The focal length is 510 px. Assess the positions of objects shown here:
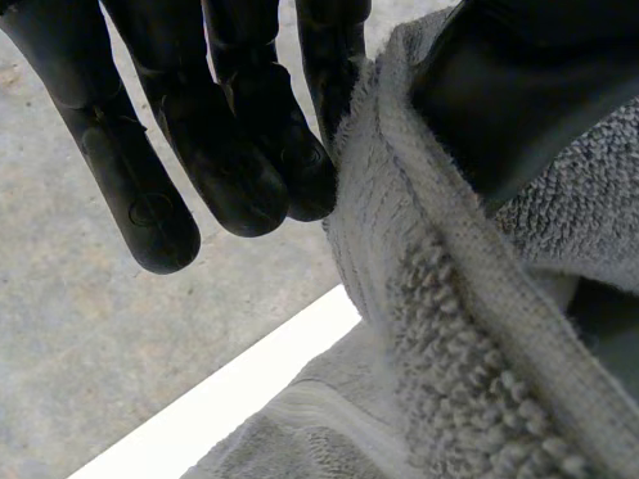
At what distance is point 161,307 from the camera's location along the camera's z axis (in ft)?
1.951

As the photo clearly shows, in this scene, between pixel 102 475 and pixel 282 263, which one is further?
pixel 282 263

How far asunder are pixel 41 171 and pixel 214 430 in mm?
347

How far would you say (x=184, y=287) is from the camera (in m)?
0.606

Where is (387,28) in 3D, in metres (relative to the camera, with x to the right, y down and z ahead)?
(0.098, -0.303, 0.741)

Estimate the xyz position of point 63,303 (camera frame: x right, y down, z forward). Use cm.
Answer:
(-28.7, 7.2, 55.7)

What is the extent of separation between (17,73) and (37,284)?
0.770 ft

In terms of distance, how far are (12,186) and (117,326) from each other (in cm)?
19.2

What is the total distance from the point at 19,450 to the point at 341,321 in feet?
1.235

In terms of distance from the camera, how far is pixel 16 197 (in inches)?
21.59

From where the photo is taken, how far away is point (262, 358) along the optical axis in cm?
56.6

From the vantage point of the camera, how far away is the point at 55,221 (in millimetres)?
561

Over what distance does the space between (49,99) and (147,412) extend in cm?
37.6

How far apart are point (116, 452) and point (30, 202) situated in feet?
0.956

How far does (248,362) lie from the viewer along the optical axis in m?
0.578

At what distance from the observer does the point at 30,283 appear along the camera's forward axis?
0.546 m

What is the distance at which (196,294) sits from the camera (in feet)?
2.003

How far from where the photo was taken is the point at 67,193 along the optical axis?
0.567 m

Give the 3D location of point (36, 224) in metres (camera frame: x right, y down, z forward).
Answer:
(-0.314, -0.017, 0.553)
